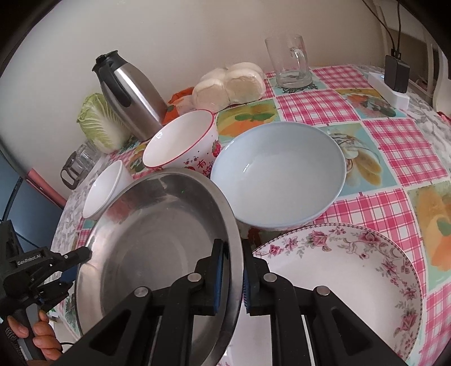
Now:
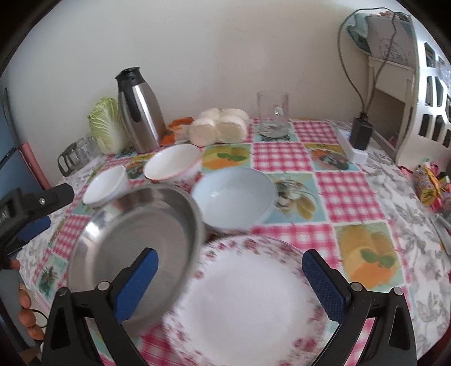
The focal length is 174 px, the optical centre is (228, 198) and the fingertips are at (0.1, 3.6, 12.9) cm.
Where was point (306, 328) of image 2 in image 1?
[392, 343]
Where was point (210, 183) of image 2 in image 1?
[236, 153]
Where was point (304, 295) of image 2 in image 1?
[391, 298]
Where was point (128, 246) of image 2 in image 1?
[139, 260]
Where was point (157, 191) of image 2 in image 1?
[159, 181]
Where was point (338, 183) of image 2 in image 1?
[392, 134]
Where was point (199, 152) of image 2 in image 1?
[212, 118]
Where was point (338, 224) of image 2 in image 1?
[409, 188]
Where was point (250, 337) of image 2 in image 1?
out of view
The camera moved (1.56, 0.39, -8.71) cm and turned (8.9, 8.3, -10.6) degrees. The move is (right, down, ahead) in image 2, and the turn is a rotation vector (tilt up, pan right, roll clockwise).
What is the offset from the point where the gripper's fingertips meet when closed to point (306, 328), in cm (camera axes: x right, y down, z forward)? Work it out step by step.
Same point in image 1: (392, 343)
Lens distortion: too large to triangulate
Estimated depth ≈ 13.2 cm
Right of the camera ≈ 8.3 cm
Down from the camera ≈ 13.9 cm
From the fingertips = (right, down, depth) − fingertips = (8.3, 13.9, 13.2) − (0.1, 3.6, 12.9) = (8.2, 10.3, 0.3) cm
Between the fingers? no
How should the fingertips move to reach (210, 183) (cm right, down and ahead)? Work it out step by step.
Same point in image 1: (236, 153)
Lens distortion: small
Without the rotation = (236, 153) rotated by (-8.9, -8.3, 10.6) degrees = (216, 181)
Parallax in x = 216 − 210 = 6 px, too small to triangulate
Estimated depth ≈ 26.2 cm
Right of the camera = (x − centre x) × depth / focal length = (210 − 228) × 26.2 / 174 = -2.7 cm
Down from the camera = (y − centre y) × depth / focal length = (183 − 198) × 26.2 / 174 = -2.3 cm
From the fingertips = (right, down, depth) − fingertips = (-2.7, -2.3, 26.2) − (0.1, 3.6, 12.9) = (-2.8, -5.9, 13.3) cm
Between the fingers? no
